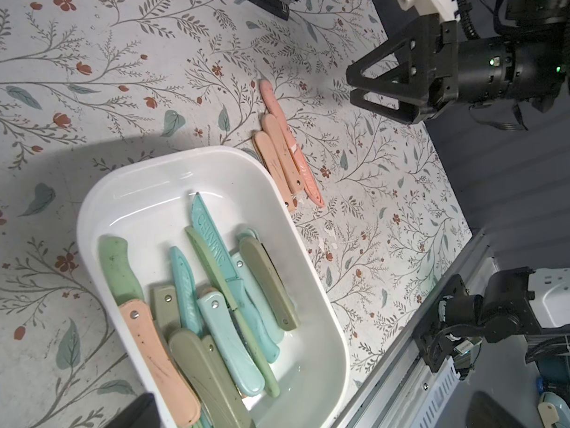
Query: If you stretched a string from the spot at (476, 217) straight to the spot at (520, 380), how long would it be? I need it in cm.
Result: 34.6 centimeters.
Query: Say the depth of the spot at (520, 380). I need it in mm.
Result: 624 millimeters.
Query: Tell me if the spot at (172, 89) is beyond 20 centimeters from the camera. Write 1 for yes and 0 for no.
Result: 1
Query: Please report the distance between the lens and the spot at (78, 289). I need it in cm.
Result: 24.8 centimeters.
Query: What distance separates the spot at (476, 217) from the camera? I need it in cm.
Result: 71.8 centimeters.
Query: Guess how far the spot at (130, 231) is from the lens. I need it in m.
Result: 0.278 meters.
